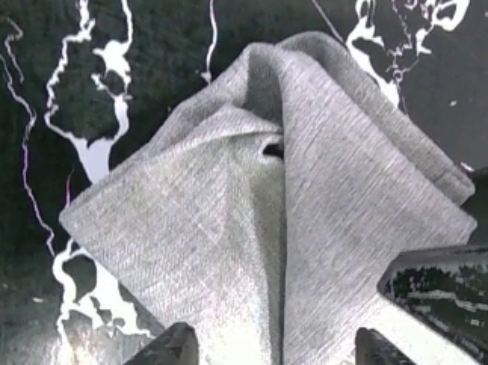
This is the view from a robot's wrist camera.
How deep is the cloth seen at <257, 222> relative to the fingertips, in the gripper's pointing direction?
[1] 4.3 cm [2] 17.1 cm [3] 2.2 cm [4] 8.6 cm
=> [1] 4.3 cm
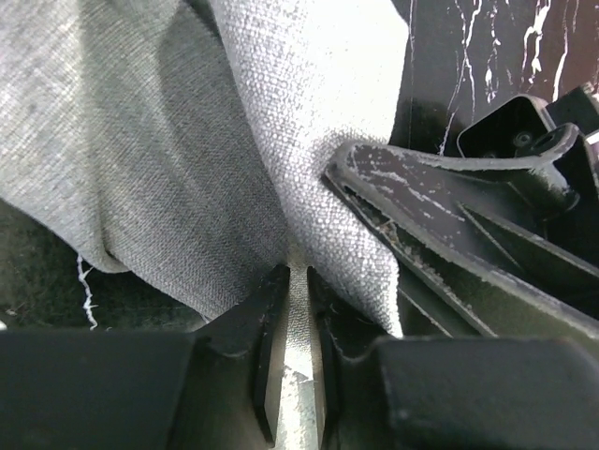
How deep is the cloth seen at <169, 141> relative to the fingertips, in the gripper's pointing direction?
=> 1.3 cm
